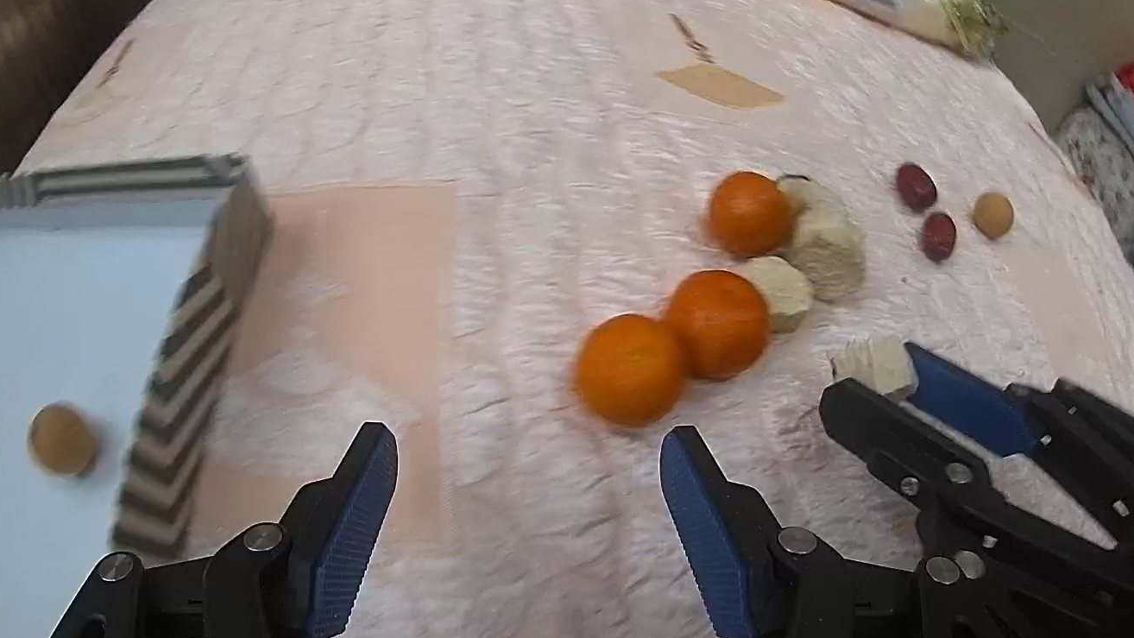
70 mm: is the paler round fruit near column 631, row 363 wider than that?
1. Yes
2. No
2
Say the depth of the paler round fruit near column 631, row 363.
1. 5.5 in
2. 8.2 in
1
